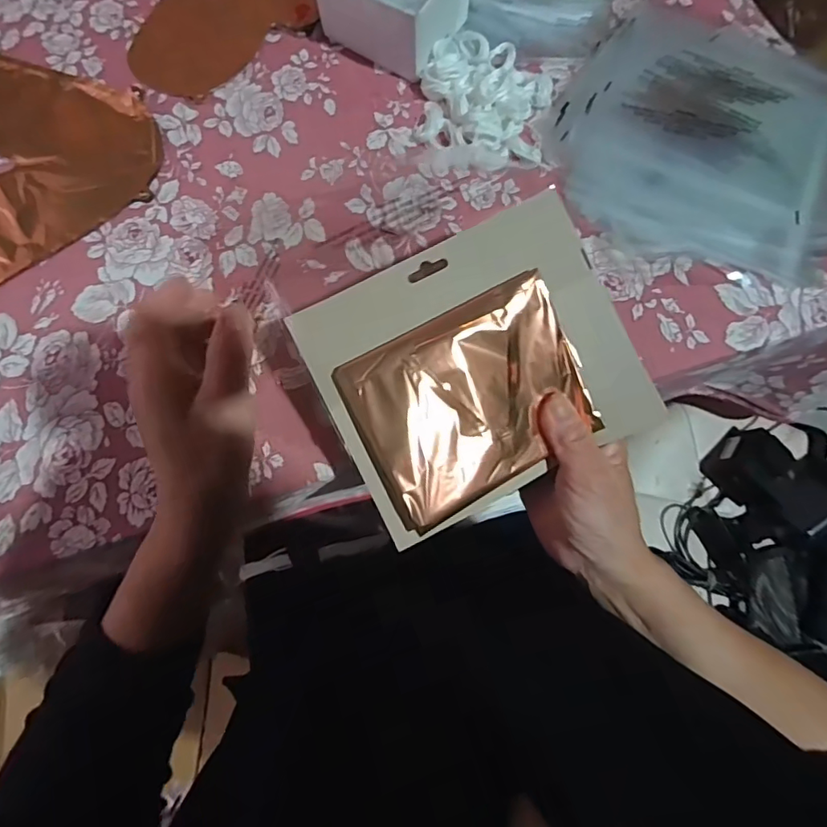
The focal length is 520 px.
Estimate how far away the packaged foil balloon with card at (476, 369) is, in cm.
33.2
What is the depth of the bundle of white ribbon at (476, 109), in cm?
48.1
